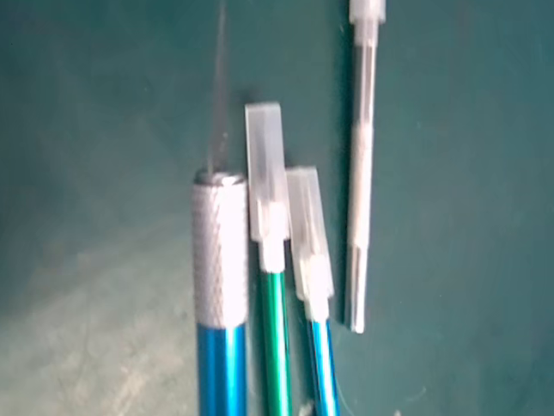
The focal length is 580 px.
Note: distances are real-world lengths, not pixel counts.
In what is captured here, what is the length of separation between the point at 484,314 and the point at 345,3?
0.134m

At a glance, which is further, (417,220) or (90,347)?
(417,220)

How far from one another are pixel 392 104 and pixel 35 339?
0.141m

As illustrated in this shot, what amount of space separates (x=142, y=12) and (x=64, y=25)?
23mm

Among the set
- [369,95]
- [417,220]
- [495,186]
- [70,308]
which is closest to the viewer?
[70,308]

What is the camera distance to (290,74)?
18.9 cm

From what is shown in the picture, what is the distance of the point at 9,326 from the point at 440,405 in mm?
168

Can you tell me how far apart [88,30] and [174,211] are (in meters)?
0.055

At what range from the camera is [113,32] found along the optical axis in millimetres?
154

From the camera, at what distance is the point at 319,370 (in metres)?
0.202

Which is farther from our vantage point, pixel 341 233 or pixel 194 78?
pixel 341 233

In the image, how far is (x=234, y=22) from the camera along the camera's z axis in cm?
17.6

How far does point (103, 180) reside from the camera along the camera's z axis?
0.158m

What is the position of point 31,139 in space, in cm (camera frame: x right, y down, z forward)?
(-6.5, -1.7, 14.6)

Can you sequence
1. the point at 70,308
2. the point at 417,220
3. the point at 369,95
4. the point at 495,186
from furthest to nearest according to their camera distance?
the point at 495,186 > the point at 417,220 > the point at 369,95 > the point at 70,308

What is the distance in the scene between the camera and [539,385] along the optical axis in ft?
0.916

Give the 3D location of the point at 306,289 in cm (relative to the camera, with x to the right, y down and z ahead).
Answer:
(0.8, 2.4, 19.6)

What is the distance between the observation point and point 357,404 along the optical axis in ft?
0.722

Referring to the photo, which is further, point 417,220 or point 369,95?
point 417,220

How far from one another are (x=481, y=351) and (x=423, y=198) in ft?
0.224

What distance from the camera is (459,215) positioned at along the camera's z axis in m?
0.241

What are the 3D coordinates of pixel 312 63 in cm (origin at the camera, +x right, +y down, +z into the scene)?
(1.1, -4.6, 19.3)

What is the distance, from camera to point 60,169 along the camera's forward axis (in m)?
0.151
